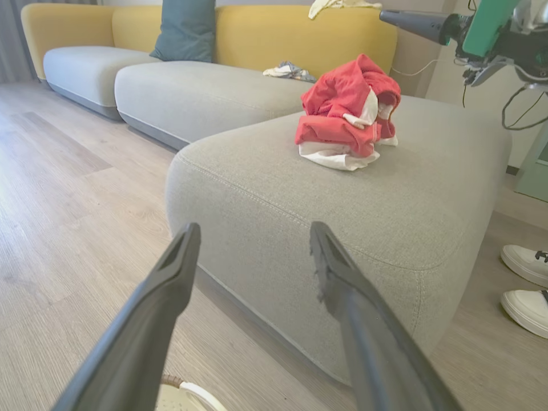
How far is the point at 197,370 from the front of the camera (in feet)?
1.755

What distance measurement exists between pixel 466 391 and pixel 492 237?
649 mm

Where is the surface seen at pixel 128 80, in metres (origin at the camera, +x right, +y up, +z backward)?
(-0.734, 0.630, -1.353)

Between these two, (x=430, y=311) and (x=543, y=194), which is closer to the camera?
(x=430, y=311)

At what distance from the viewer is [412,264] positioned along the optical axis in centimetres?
34.8

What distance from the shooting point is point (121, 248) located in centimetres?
78.8

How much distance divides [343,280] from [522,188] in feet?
5.660

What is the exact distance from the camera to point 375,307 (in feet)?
0.223

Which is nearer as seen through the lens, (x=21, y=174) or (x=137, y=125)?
(x=21, y=174)

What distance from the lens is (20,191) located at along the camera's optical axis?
3.199ft

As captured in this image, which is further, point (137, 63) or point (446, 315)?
point (137, 63)

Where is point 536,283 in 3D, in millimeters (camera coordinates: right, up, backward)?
(759, -228, -811)

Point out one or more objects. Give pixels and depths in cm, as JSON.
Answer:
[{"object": "seat", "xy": [412, 188], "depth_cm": 44.2}, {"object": "clothing", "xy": [347, 111], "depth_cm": 46.2}]

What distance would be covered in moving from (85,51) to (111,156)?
106.6cm

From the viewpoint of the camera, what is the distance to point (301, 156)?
1.638 feet

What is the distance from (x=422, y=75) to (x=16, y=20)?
338.4cm

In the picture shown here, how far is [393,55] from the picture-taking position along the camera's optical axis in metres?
1.343

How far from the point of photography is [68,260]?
2.406 ft
